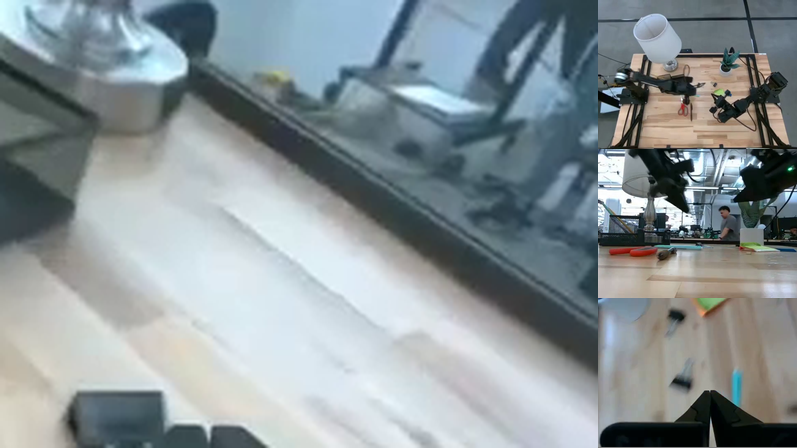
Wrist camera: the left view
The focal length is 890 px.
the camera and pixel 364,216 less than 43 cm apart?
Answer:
No.
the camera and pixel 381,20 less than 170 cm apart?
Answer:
No.
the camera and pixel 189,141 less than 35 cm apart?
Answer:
No.
